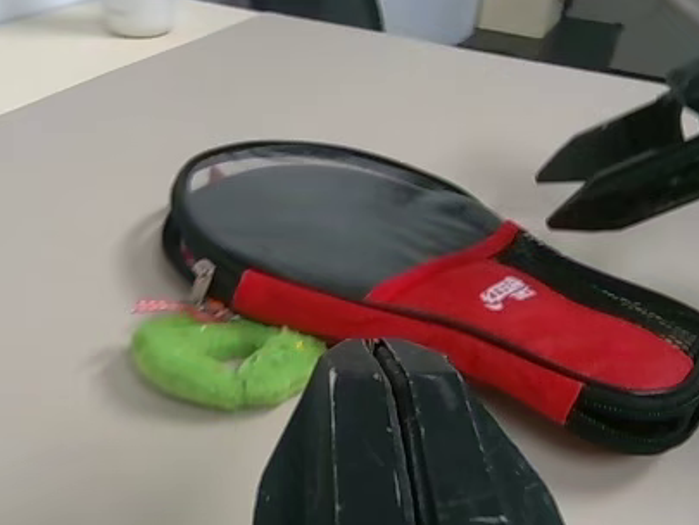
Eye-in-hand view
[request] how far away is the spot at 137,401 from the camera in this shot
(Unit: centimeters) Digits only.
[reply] 26.5
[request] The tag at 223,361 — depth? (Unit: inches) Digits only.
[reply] 10.7
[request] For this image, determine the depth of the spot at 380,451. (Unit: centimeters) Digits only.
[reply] 6.6
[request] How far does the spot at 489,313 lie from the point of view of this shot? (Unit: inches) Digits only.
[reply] 11.1
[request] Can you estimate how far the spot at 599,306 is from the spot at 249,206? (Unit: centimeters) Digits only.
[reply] 17.4
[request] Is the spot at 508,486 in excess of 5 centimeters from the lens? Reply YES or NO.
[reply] YES
